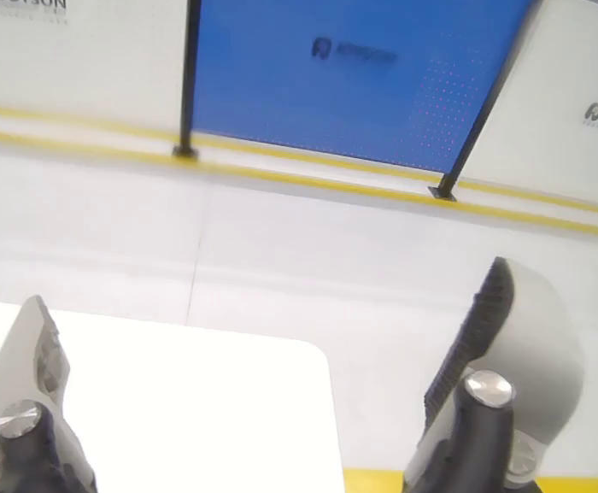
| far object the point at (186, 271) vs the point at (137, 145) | point at (137, 145) |
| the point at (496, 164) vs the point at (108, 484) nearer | point at (108, 484) |
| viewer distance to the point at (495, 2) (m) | 1.87 |
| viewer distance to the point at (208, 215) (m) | 1.74 |
